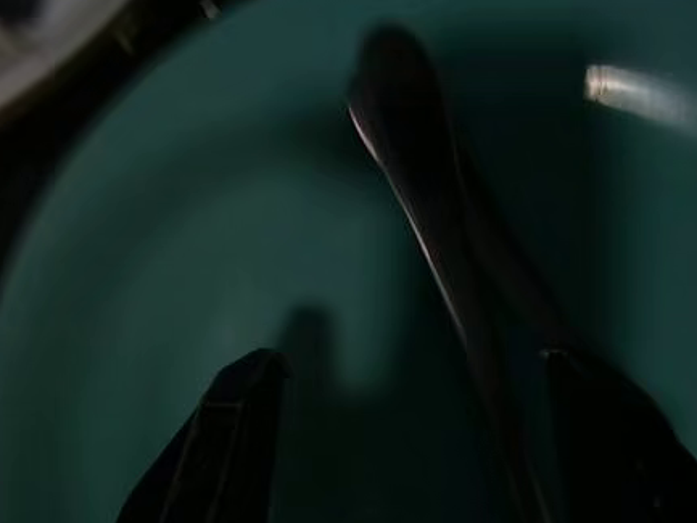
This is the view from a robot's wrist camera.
Guess how far the spoon handle at (438,235) is from the lens.
It's 5.0 in away.
Guess how far the spot at (311,285) is from the lens.
It's 5.5 in away.
Guess how far the spot at (383,243) is from the lens.
It's 5.4 in away.
